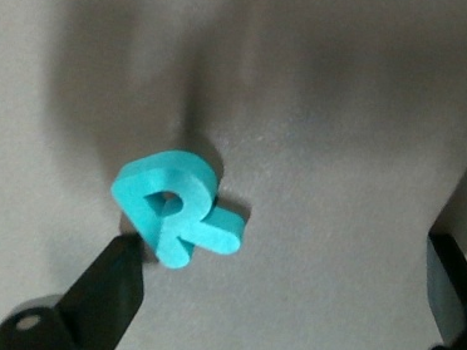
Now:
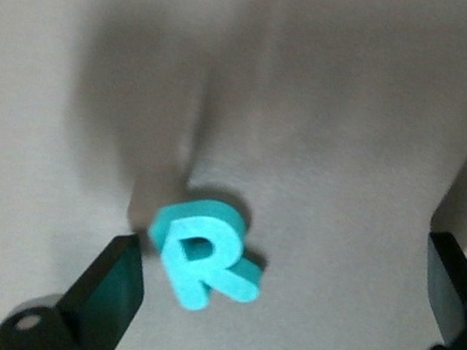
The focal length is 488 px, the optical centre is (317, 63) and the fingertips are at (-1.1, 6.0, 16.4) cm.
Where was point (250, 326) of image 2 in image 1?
[243, 275]
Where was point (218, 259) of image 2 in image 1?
[190, 212]
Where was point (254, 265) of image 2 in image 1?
[233, 214]
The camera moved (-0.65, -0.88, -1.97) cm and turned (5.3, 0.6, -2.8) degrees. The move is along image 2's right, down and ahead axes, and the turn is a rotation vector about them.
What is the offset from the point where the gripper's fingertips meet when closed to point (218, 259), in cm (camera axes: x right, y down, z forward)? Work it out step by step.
Same point in image 1: (190, 212)
Lens distortion: small
Corrected for the turn = (190, 212) rotated by (-5.3, -0.6, 2.8) degrees = (172, 257)
Shift in x = 172 - 218 = -46 px
Pixels from centre = 172 - 317 = -145 px
Depth = (focal length × move right - pixels from centre × move ahead) / shift = (488 × (-0.65) - (-145) × (-1.97)) / (-46) = (-317.2 - 285.65) / (-46) = -602.85 / (-46) = 13.1 cm
Right of the camera = (x - centre x) × depth / focal length = (218 - 317) × 13.1 / 488 = -2.7 cm
Down from the camera = (y - centre y) × depth / focal length = (259 - 63) × 13.1 / 488 = 5.3 cm
From the fingertips = (right, down, depth) - fingertips = (-2.7, 5.3, 13.1) - (-1.1, 6.0, 16.4) = (-1.6, -0.7, -3.3) cm
Is that point where the fingertips would close? maybe
